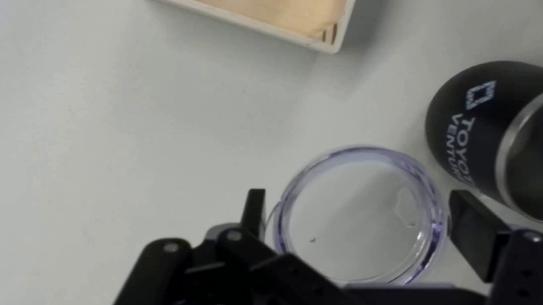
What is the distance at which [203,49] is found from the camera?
0.266 metres

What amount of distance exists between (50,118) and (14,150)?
0.128 feet

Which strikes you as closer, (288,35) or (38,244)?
(288,35)

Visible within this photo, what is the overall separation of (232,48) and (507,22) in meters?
0.206

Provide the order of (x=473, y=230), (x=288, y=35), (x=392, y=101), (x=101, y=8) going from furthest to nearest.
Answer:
(x=392, y=101)
(x=101, y=8)
(x=288, y=35)
(x=473, y=230)

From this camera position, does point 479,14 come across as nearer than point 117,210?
Yes

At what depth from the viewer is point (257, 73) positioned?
272 millimetres

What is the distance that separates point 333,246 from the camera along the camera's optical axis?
1.050 ft

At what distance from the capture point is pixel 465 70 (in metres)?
0.255

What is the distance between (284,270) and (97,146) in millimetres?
238

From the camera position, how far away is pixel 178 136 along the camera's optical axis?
0.284 meters

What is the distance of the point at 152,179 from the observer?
29.4 centimetres

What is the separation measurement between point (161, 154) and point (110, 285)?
0.133 metres

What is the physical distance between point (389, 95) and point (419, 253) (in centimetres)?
14.5

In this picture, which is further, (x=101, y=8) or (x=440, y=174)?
(x=440, y=174)

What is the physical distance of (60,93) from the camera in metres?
0.271

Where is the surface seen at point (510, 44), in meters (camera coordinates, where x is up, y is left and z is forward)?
(0.083, -0.183, 0.274)

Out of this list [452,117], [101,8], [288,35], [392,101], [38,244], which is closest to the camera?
[288,35]

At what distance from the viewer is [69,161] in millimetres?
287

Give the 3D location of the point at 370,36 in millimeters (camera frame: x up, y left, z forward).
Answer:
(86, -73, 268)

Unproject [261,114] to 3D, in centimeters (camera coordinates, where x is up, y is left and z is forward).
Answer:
(3.0, 0.7, 28.2)

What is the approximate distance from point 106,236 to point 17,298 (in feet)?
0.333

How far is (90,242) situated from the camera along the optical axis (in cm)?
30.8
